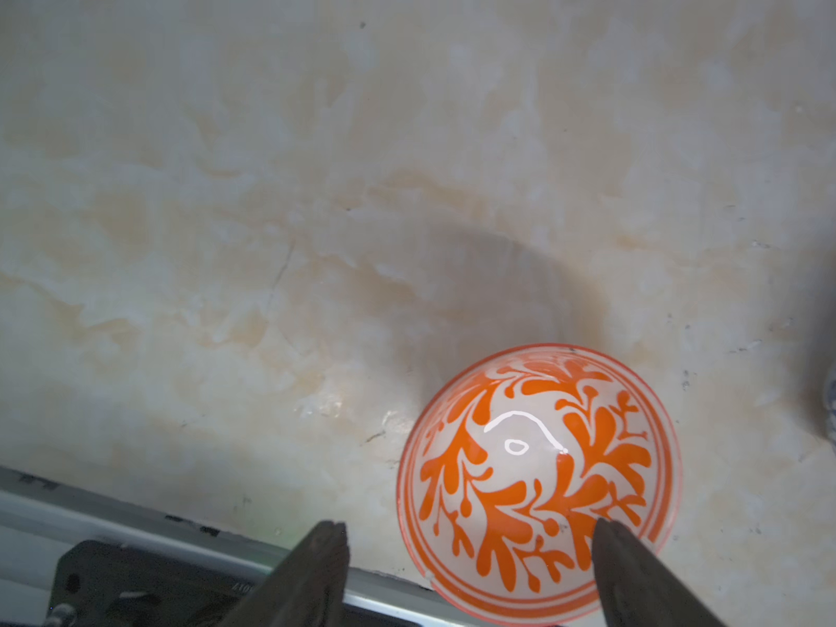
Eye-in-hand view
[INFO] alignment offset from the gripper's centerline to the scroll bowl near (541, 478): 44 millimeters to the right and 59 millimeters down
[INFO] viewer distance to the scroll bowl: 180 millimeters
